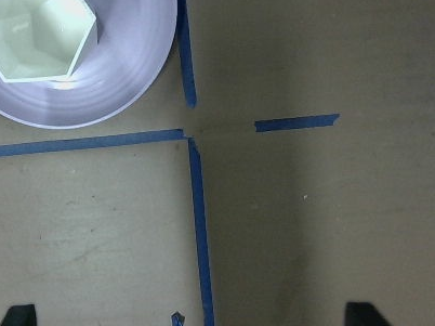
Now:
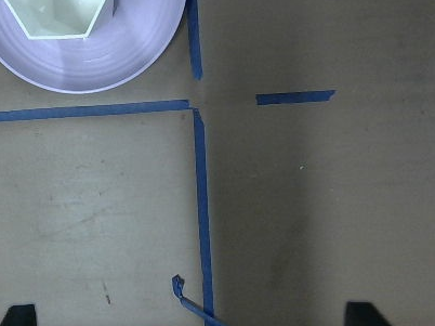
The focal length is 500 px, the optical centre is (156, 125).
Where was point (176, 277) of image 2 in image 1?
[176, 315]
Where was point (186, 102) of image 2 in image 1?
[180, 131]
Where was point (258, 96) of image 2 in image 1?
[256, 123]
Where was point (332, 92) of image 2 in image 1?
[336, 116]
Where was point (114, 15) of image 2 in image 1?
[99, 42]
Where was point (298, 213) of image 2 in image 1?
[302, 245]
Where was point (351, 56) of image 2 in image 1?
[355, 78]
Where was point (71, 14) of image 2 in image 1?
[53, 43]
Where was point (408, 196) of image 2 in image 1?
[419, 223]
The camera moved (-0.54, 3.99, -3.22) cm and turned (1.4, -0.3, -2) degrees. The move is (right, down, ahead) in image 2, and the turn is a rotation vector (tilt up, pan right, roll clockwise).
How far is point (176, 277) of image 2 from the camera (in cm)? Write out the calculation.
In image 1: (176, 315)
Lens distortion: small
With the camera's turn undone = (176, 315) rotated by (-1.4, 0.3, 2) degrees = (172, 330)
Shift in y = 330 − 277 = 53 px
Pixels from centre = 330 − 125 = 205 px
Depth = (focal length × move down − pixels from centre × move ahead) ÷ shift = (500 × 3.99 − 205 × (-3.22)) ÷ 53 = (1995 − (-660.1)) ÷ 53 = 2655.1 ÷ 53 = 50.1 cm
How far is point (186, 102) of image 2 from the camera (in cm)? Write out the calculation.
In image 1: (180, 131)
Lens distortion: small
With the camera's turn undone = (180, 131) rotated by (-1.4, 0.3, 2) degrees = (182, 144)
Shift in y = 144 − 102 = 42 px
Pixels from centre = 144 − 125 = 19 px
Depth = (focal length × move down − pixels from centre × move ahead) ÷ shift = (500 × 3.99 − 19 × (-3.22)) ÷ 42 = (1995 − (-61.18)) ÷ 42 = 2056.18 ÷ 42 = 49.0 cm
